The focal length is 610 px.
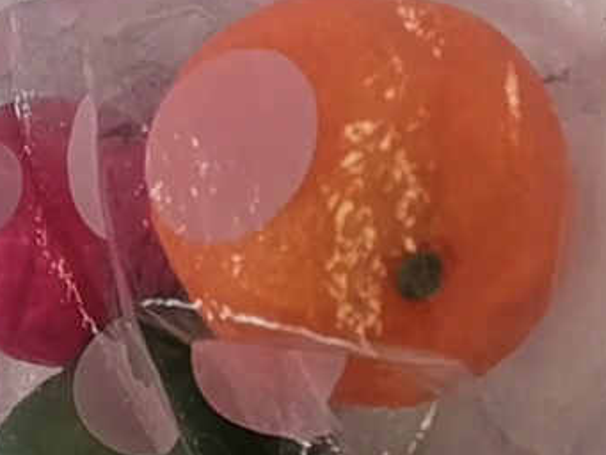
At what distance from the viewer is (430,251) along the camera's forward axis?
0.264 ft

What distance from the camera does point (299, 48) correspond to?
8.5 centimetres

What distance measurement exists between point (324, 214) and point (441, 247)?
0.02m

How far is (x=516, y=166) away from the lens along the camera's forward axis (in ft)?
0.27

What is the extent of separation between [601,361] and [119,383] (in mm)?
103

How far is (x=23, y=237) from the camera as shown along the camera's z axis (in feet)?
0.41

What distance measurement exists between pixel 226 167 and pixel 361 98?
0.069 ft

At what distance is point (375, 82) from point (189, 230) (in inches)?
1.32

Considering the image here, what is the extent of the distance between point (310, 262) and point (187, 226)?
0.02m

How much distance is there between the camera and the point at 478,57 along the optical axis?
0.08 meters

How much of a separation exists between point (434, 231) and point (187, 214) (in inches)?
1.38

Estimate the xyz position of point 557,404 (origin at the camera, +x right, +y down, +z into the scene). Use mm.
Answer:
(54, 37, 118)

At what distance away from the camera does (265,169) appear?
0.08 meters

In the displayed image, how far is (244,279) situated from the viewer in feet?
0.28

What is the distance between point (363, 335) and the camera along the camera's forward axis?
0.08 metres

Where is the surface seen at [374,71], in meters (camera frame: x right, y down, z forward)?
(0.009, -0.021, 0.082)

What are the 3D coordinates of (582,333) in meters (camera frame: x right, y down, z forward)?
(0.058, 0.021, 0.117)

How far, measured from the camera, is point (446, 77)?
82 mm
